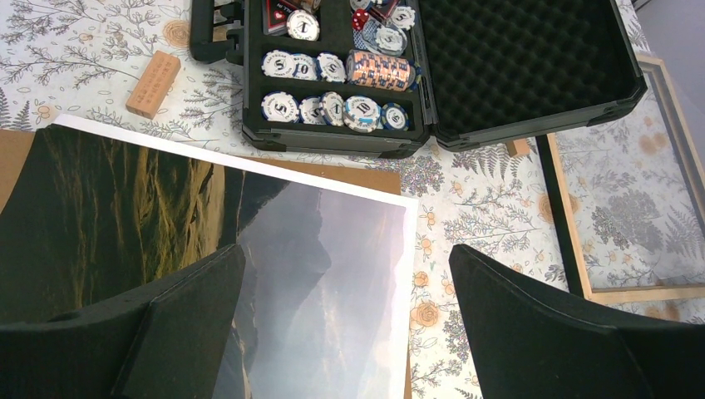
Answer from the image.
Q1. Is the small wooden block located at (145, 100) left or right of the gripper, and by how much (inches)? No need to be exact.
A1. Left 8 inches.

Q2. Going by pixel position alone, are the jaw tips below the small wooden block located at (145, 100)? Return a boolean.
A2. True.

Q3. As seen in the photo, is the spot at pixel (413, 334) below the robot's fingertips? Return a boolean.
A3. True.

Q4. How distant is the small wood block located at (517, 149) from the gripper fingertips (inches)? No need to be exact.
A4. 17 inches.

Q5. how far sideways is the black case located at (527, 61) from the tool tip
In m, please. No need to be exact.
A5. Right 0.20 meters.

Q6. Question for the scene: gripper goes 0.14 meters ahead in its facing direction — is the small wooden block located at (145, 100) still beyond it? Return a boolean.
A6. True

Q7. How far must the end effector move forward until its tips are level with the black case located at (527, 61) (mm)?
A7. 304 millimeters.

